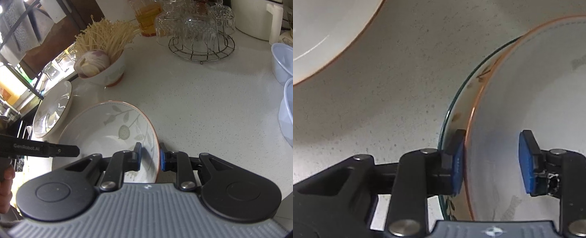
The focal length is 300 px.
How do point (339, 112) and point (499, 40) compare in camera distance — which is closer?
point (339, 112)

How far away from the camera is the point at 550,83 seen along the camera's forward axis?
0.17 m

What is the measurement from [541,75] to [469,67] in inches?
2.09

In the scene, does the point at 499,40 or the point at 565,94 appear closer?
the point at 565,94

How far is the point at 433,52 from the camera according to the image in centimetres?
19.8

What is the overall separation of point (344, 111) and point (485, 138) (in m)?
0.09

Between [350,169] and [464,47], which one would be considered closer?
[350,169]

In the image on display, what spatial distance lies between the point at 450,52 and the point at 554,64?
0.07 metres

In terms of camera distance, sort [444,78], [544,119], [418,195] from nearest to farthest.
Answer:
[418,195] < [544,119] < [444,78]

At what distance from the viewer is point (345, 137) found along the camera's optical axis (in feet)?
0.60

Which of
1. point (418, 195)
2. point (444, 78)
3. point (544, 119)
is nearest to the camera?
point (418, 195)

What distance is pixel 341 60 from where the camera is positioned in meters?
0.19

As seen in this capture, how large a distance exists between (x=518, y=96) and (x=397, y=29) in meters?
0.09

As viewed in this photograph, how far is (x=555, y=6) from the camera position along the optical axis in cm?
21.7

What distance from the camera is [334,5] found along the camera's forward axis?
190 millimetres

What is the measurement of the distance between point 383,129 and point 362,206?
105 mm

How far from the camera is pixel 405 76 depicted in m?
0.19

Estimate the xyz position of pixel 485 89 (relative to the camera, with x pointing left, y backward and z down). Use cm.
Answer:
(-2.2, -14.5, -1.4)

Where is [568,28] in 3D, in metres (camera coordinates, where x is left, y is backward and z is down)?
(-0.072, -0.156, -0.050)

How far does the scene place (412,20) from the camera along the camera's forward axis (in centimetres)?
19.8

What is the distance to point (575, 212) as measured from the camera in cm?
6.6

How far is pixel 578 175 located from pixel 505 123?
7.9cm

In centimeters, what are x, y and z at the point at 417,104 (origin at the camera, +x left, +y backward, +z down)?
(1.4, -19.3, -0.9)
